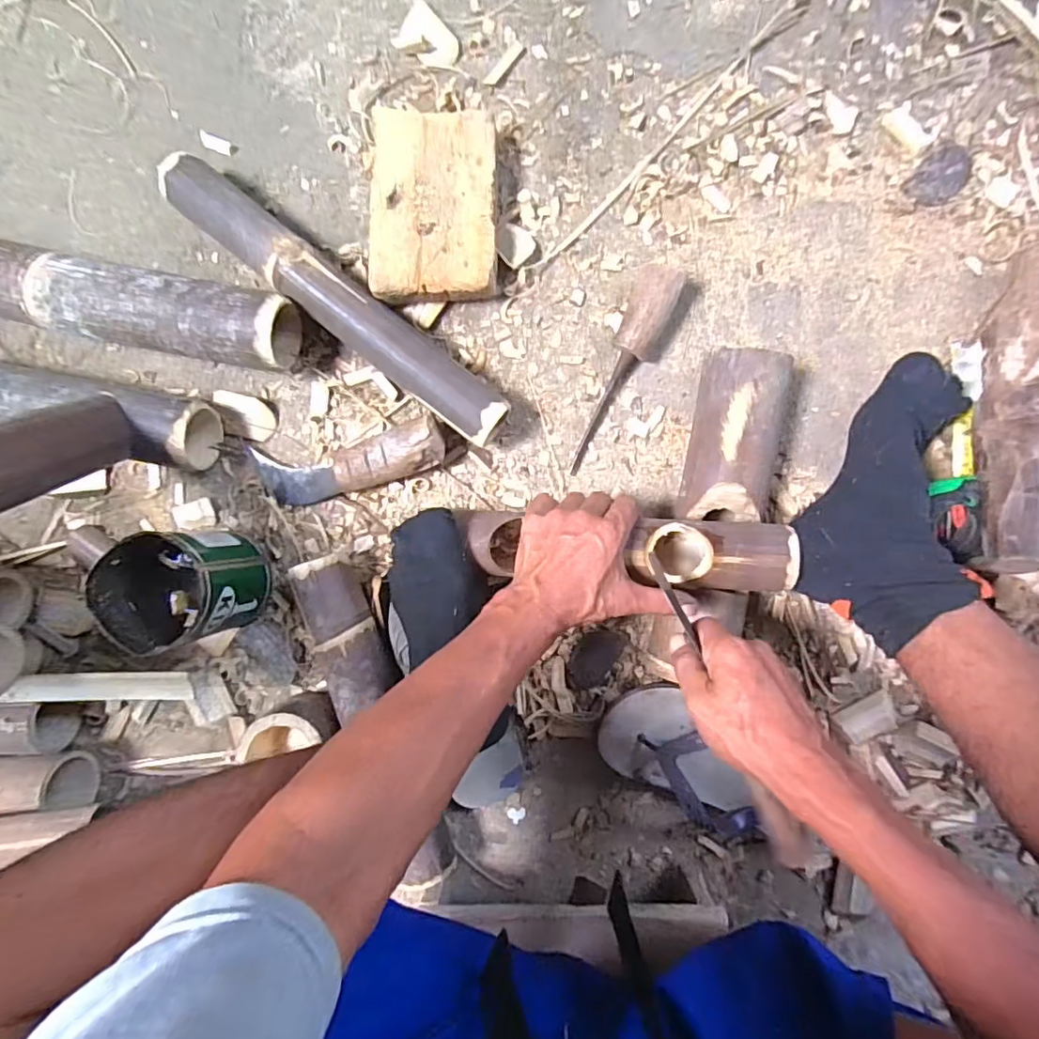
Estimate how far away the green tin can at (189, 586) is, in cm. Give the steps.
Edge pixels: (89, 612), (265, 555)
True size ≈ 17.4 cm
Apparent size = √((265 − 89)² + (612 − 555)²) = 185 px
Focal length ≈ 560 px
Depth = focal length × true size / apparent size = 560 × 17.4 / 185 = 52.7 cm
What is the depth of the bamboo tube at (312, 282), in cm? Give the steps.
Edge pixels: (160, 163), (498, 427)
True size ≈ 41.1 cm
Apparent size = √((498 − 160)² + (427 − 163)²) = 429 px
Depth = focal length × true size / apparent size = 560 × 41.1 / 429 = 53.7 cm
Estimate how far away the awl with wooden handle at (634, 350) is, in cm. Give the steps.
Edge pixels: (670, 265), (574, 475)
True size ≈ 22.0 cm
Apparent size = √((670 − 574)² + (475 − 265)²) = 231 px
Depth = focal length × true size / apparent size = 560 × 22.0 / 231 = 53.3 cm
